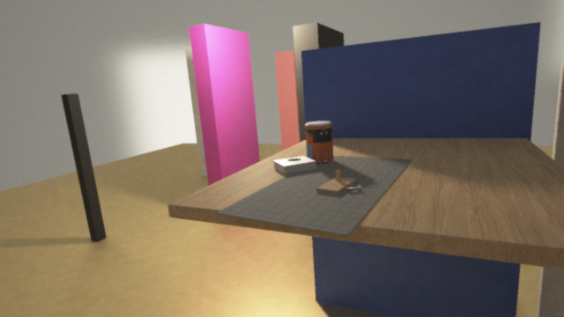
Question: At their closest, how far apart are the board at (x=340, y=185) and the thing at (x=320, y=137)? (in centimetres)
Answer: 16.3cm

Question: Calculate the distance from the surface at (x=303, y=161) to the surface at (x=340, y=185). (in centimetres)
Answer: 19.9cm

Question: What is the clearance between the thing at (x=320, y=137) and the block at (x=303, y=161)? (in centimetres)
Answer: 1.0cm

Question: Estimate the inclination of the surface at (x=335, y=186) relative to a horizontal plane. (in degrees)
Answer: 1 deg

